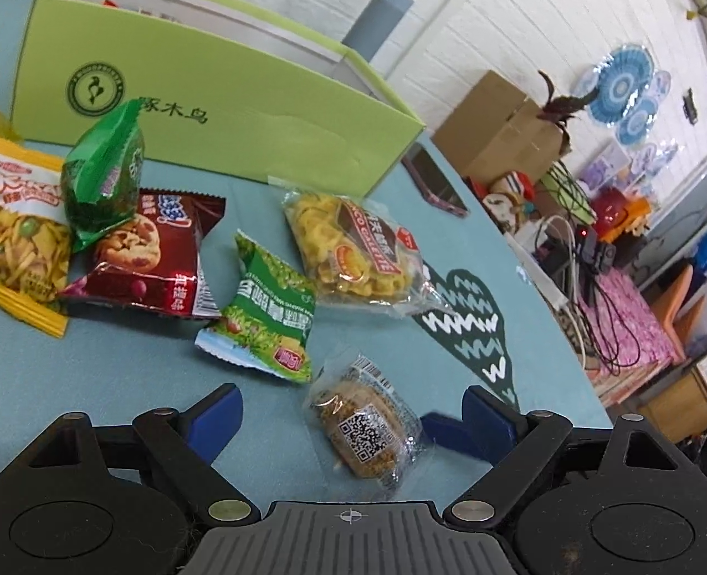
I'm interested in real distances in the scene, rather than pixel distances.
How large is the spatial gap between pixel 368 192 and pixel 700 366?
265.2 cm

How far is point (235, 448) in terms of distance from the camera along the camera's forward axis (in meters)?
0.157

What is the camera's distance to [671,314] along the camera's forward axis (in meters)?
2.148

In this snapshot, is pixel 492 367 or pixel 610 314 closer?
pixel 492 367

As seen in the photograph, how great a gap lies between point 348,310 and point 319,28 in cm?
66.4

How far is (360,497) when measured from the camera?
17.2cm

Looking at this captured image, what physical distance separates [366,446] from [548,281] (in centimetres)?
70.3

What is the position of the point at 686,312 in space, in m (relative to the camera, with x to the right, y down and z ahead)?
(2.634, 0.186, 2.487)

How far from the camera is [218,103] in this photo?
22.3 centimetres

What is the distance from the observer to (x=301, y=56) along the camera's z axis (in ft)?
1.199

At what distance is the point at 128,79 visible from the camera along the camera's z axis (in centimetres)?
18.4

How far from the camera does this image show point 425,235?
0.395m

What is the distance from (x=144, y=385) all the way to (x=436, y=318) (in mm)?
217

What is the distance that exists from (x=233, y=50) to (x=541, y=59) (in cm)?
96.9

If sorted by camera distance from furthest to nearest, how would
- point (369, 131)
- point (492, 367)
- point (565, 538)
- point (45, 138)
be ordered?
point (492, 367)
point (369, 131)
point (45, 138)
point (565, 538)

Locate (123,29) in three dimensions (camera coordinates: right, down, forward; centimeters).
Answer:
(-11.9, -13.5, 15.9)

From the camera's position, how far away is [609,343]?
90.3 centimetres

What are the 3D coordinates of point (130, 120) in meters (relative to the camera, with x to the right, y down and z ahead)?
(-0.088, -0.066, 0.137)

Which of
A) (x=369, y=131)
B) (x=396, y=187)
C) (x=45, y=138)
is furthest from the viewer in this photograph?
(x=396, y=187)

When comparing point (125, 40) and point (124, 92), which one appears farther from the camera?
point (124, 92)

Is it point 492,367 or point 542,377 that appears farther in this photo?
point 542,377

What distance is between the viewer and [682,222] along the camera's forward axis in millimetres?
1948

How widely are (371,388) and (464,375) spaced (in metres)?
0.124
